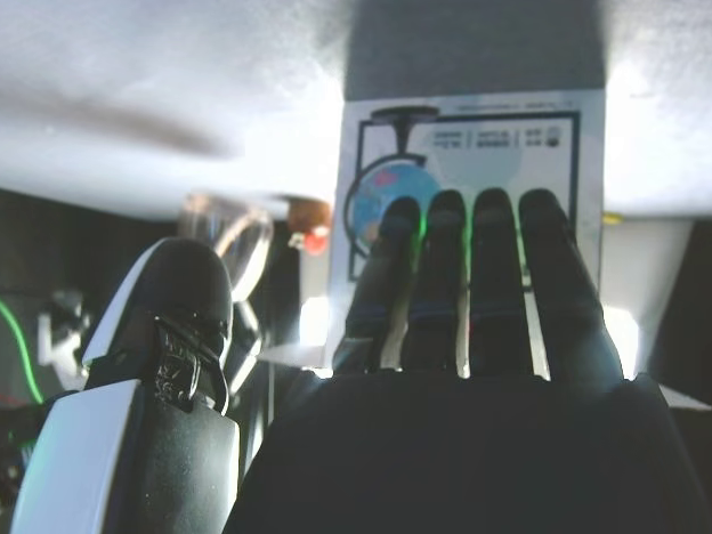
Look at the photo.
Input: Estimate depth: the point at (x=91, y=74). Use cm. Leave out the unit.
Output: 20.7
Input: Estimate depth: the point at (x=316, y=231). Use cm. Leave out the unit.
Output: 49.6
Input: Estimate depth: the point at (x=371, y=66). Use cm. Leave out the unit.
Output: 17.9
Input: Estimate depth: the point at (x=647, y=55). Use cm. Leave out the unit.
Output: 14.6
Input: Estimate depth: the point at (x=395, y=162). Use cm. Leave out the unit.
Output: 20.4
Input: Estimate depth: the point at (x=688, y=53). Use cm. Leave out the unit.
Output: 14.0
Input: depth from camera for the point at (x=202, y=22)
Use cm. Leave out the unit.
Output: 15.8
